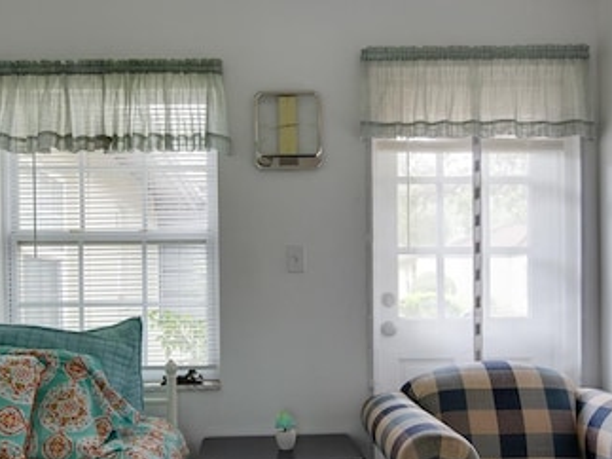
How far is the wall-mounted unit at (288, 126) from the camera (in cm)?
278.9
